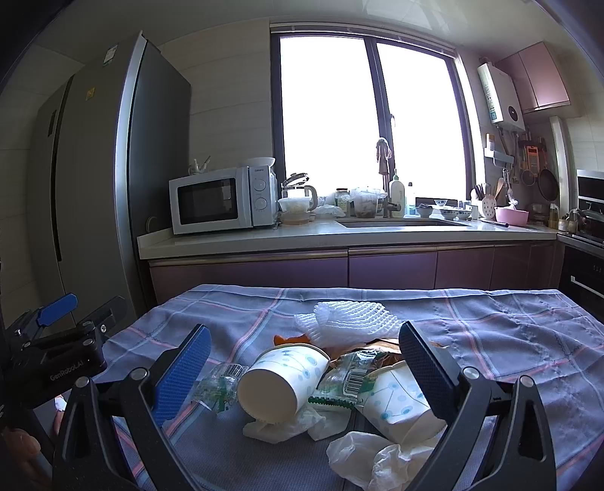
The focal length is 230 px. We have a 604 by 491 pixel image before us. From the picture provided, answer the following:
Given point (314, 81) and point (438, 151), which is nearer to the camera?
point (314, 81)

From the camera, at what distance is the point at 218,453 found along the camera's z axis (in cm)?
14.1

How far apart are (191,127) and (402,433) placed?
154.2 centimetres

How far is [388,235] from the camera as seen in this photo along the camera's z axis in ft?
2.36

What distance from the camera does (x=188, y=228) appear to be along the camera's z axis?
89.8 cm

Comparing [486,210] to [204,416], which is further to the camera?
[486,210]

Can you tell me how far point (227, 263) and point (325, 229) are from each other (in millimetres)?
359

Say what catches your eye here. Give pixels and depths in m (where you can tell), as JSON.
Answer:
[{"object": "green snack wrapper", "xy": [340, 382], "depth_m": 0.181}, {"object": "checked tablecloth", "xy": [491, 325], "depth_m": 0.277}, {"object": "clear green wrapper", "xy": [217, 385]}]

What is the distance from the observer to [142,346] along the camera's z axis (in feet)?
0.94

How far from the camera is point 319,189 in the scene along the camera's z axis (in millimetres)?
1316

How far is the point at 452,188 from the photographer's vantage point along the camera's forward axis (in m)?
1.36

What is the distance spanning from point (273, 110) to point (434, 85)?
1.23 m

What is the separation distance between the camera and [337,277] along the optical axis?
2.447 feet

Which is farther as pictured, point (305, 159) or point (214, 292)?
point (305, 159)

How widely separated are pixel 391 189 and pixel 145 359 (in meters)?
1.26

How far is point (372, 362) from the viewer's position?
7.54 inches

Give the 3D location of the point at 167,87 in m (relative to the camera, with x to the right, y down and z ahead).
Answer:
(-0.686, -0.881, 0.764)

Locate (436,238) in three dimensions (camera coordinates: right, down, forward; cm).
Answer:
(46.8, -8.6, 72.4)
